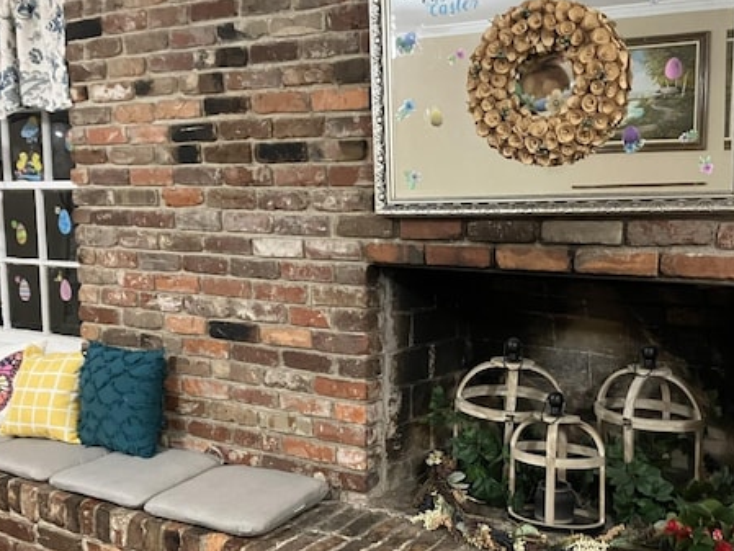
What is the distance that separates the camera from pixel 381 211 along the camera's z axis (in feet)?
7.98

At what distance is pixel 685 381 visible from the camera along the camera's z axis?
2499 mm

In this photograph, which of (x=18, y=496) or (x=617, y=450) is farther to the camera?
(x=18, y=496)

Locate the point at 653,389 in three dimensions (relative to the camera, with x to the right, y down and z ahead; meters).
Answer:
(0.89, 0.36, 2.60)

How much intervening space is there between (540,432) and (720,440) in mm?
536

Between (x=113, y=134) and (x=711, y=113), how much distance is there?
6.69 ft

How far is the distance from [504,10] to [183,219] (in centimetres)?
131

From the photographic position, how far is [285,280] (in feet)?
8.85

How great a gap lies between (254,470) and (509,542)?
0.93 meters

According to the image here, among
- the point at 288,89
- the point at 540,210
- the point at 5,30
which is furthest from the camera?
the point at 5,30

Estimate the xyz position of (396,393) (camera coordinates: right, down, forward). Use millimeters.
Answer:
(94, 373, 2660)

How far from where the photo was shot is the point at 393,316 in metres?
2.64

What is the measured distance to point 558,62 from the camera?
208 cm

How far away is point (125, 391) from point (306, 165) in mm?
1015

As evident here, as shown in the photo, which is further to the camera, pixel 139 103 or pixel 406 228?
pixel 139 103

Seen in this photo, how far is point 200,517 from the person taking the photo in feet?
8.04

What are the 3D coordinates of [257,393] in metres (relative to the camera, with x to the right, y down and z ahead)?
(-0.36, 0.39, 2.80)

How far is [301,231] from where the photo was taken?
2639mm

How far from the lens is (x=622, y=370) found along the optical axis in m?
2.40

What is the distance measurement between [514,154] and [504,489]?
0.99m

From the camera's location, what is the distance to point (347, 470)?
8.57ft

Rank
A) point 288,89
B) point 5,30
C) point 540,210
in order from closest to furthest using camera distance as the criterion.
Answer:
point 540,210
point 288,89
point 5,30

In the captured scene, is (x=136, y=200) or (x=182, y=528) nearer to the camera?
(x=182, y=528)
